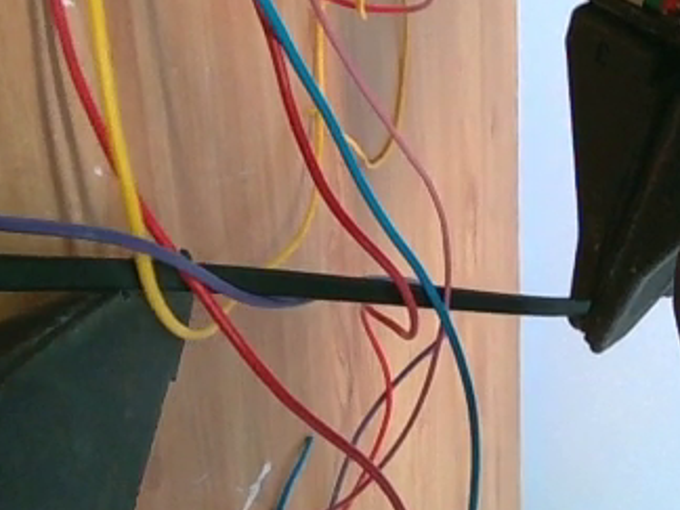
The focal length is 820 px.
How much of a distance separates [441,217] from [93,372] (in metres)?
0.244

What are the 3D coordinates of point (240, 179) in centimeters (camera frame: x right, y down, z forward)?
(-2.3, -1.8, 19.7)

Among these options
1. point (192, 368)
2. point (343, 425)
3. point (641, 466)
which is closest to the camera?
point (192, 368)

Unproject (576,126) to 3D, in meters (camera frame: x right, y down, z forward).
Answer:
(0.051, -0.028, 0.171)

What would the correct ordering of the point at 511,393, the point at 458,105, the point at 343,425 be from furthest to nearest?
the point at 511,393
the point at 458,105
the point at 343,425

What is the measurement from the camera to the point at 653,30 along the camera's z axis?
145 millimetres

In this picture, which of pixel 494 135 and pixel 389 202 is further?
pixel 494 135

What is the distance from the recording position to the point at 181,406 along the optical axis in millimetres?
182

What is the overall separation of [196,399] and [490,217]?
1.082 feet

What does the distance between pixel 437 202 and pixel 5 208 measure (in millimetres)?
237

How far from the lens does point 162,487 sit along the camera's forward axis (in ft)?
0.585

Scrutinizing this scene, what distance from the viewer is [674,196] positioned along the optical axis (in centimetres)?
15.5

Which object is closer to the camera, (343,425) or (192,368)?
(192,368)

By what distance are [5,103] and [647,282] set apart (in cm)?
13.0

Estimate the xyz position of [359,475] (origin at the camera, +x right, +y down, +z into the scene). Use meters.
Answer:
(0.008, 0.076, 0.295)

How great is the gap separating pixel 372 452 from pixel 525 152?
0.340 meters

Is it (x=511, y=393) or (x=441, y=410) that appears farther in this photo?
(x=511, y=393)

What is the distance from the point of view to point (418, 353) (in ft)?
1.173

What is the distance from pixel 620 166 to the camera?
0.165 metres

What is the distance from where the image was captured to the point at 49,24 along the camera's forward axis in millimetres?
134

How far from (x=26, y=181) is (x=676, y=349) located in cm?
57.3

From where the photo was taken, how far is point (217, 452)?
0.653ft

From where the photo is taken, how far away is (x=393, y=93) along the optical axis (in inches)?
11.89
